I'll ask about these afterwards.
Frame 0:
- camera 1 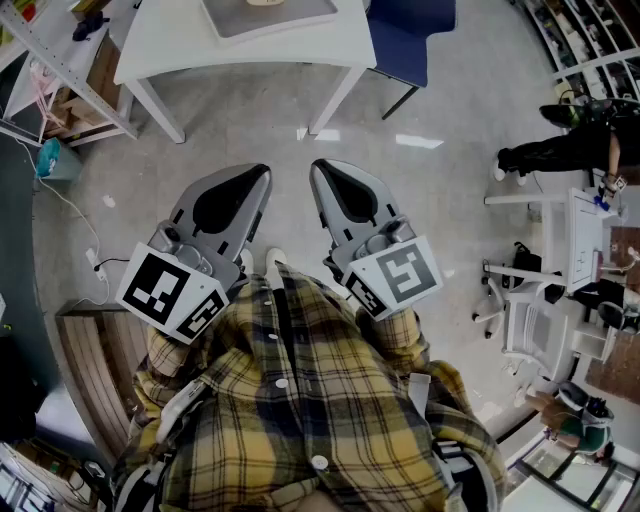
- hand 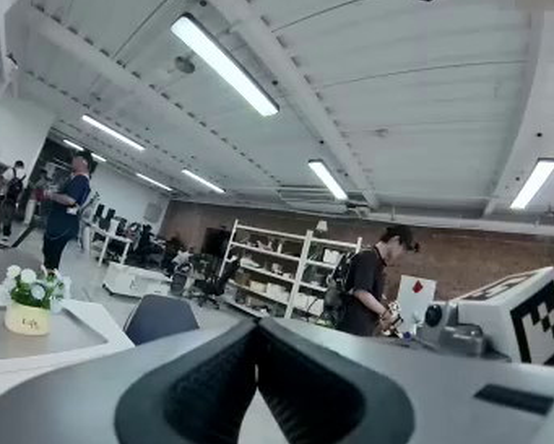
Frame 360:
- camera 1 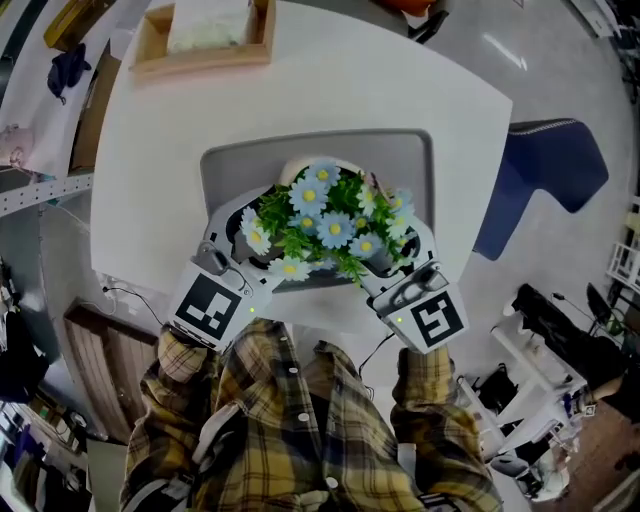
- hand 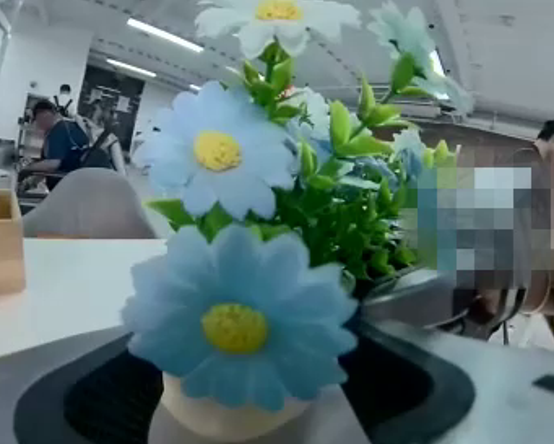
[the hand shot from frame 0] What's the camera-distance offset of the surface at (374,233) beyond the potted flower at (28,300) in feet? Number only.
13.7
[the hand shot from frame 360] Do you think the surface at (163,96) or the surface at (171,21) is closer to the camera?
surface at (171,21)
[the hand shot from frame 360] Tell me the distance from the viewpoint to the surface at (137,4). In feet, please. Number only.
8.0
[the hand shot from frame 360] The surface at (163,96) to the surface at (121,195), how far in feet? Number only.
15.1
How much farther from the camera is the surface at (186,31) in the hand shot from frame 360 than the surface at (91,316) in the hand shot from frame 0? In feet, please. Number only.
8.2
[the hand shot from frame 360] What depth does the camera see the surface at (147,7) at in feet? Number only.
8.4
